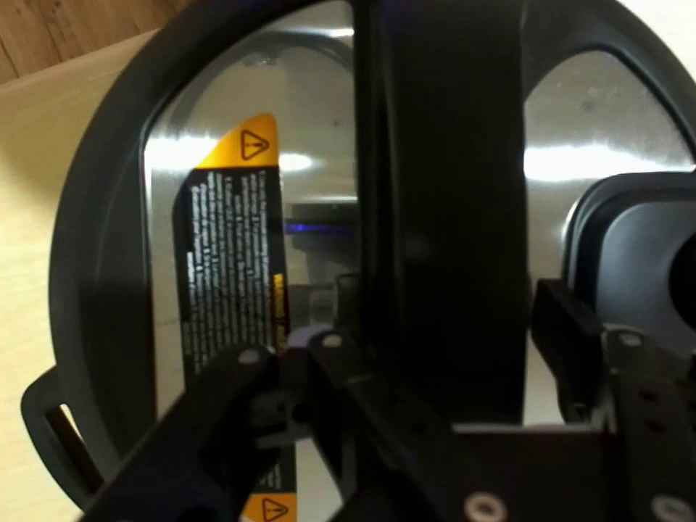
what is distance of the label at (x=230, y=262) to the camera
Reply in plain English.
=> From the lens, the label at (x=230, y=262) is about 167 mm away.
What is the distance between the camera and the surface at (x=486, y=287)? Reply in plain English.
=> From the viewpoint of this photo, the surface at (x=486, y=287) is 132 mm away.
Which is closer to where the photo was taken from, the surface at (x=600, y=281) or the surface at (x=442, y=199)? Reply in plain English.
=> Checking the surface at (x=600, y=281) against the surface at (x=442, y=199), the one with less depth is the surface at (x=442, y=199).
How far is the surface at (x=279, y=78) from where the picture was taken? Reply in plain English.
=> From the lens, the surface at (x=279, y=78) is about 165 mm away.
